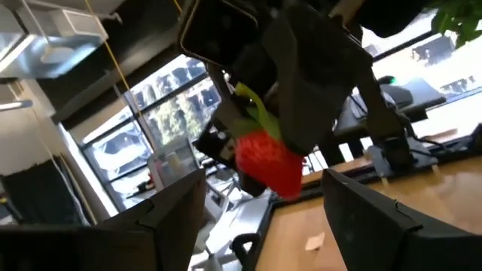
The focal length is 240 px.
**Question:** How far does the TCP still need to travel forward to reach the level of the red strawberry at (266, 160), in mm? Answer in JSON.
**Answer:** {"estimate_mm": 5}

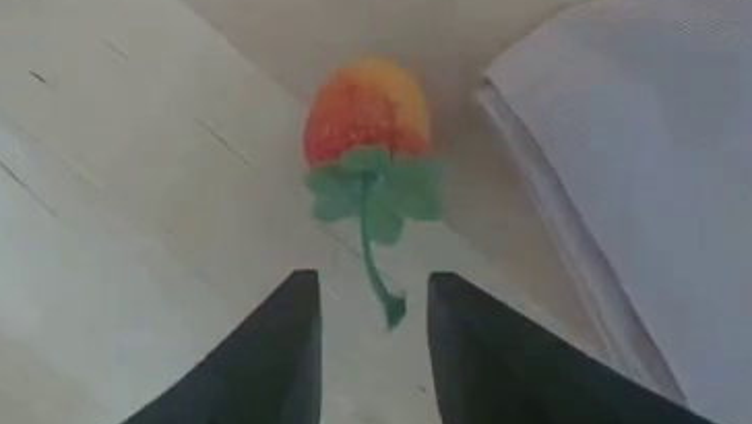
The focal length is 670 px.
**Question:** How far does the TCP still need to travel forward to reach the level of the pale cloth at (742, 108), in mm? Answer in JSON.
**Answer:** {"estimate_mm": 14}

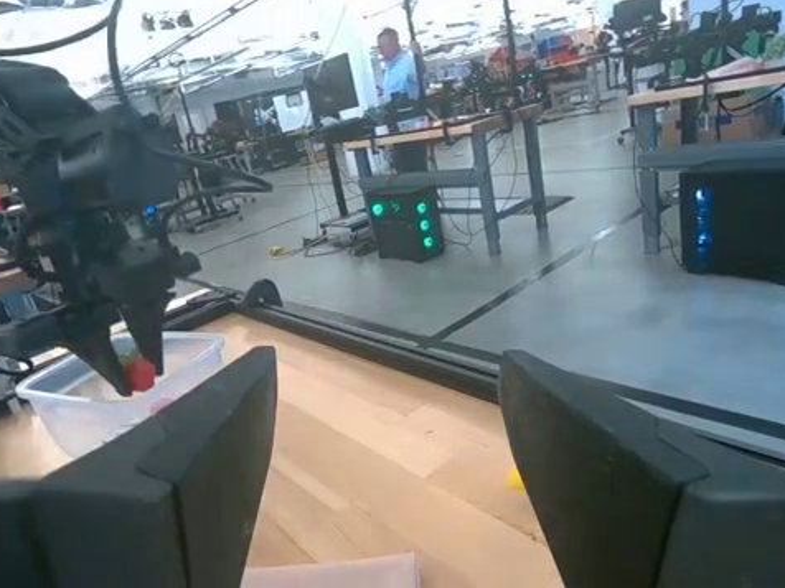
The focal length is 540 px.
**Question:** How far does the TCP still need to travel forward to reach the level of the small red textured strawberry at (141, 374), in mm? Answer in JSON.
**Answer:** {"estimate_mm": 326}

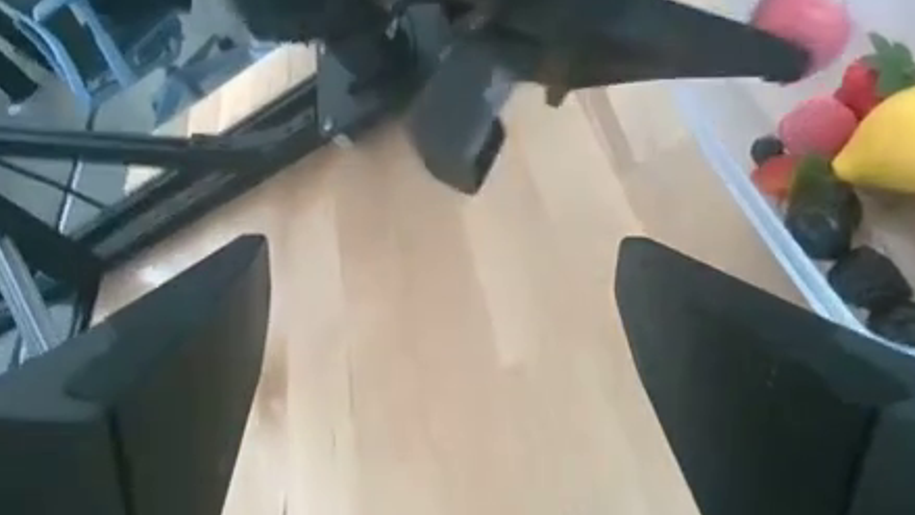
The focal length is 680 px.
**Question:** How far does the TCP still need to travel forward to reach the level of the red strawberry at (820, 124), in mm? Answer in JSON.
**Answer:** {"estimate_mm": 190}

